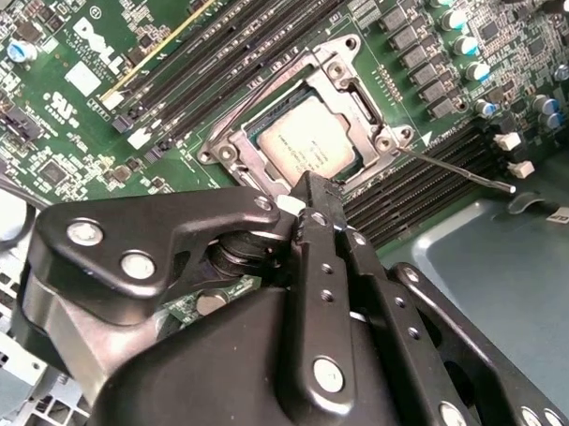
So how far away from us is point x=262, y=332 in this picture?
74 millimetres.
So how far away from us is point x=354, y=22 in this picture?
176 millimetres.
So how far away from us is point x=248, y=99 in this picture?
190 millimetres.
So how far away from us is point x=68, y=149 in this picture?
201 millimetres.
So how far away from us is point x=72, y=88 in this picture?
186 millimetres.
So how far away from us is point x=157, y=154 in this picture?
184 millimetres.
